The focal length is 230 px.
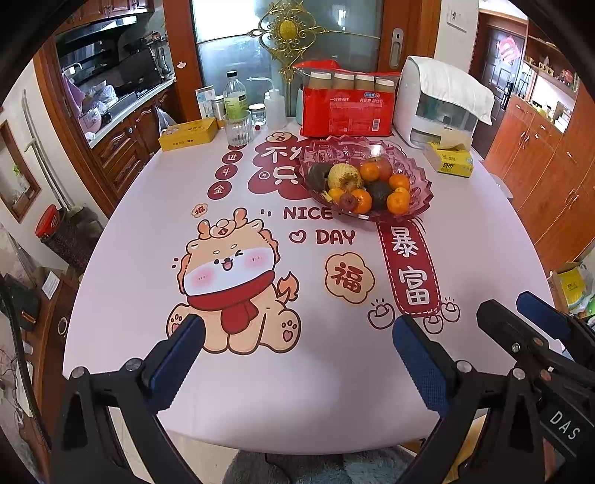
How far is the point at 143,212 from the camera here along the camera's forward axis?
0.446 meters

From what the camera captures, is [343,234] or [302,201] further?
[302,201]

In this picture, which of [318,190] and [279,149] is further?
[279,149]

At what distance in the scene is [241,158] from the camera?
21.42 inches

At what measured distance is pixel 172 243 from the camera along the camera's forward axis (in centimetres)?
39.3

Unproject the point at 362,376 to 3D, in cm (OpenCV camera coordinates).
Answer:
(8.9, 16.6, 26.7)

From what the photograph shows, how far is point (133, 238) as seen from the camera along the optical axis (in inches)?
15.86

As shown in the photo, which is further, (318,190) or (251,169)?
(251,169)

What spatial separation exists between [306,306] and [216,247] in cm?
18.7

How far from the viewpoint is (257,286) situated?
0.345 m

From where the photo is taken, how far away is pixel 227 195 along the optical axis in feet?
1.517

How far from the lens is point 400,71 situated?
0.530 metres

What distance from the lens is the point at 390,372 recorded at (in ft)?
0.877

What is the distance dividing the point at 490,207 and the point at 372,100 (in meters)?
0.449

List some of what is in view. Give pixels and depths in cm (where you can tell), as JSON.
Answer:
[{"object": "tissue box", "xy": [450, 158], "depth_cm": 49.0}, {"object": "pink glass fruit bowl", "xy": [419, 195]}, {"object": "white appliance", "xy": [435, 112], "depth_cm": 47.7}, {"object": "yellow box", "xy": [188, 134], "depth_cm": 57.8}, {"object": "yellow pear", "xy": [344, 177], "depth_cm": 39.2}, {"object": "table", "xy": [260, 391], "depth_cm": 25.8}]

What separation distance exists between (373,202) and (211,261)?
30.4cm

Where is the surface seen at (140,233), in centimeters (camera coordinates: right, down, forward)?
(-33.6, -4.2, 41.0)

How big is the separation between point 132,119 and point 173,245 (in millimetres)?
1518
